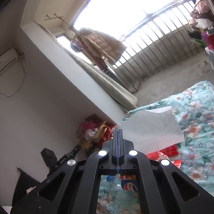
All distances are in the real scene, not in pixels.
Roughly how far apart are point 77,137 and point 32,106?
85.3 cm

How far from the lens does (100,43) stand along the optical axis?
1.58m

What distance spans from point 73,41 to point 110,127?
1.83 meters

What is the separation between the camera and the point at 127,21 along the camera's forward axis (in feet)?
5.09

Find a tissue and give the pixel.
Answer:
[152,128]

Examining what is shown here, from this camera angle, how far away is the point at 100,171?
0.07 metres

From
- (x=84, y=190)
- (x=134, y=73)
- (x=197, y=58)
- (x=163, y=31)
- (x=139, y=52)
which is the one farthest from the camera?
(x=134, y=73)

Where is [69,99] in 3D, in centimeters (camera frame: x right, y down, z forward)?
(-54.6, -11.1, 140.1)

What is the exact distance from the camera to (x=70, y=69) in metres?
1.18

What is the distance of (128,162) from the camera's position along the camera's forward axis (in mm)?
72

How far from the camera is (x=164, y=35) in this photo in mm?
1305

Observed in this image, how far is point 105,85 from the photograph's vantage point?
1.40m

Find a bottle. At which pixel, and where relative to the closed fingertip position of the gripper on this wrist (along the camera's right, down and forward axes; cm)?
(129, 185), offset (4.3, 19.8, 10.5)

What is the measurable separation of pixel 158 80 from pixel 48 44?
1.94 metres

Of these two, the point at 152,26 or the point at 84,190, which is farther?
the point at 152,26

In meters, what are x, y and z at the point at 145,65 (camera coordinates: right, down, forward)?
(0.823, -0.912, 1.972)

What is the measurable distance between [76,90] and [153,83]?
1.41 meters

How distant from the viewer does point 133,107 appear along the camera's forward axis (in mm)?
1491

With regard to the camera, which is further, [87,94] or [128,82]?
[128,82]

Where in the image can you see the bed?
(211,131)
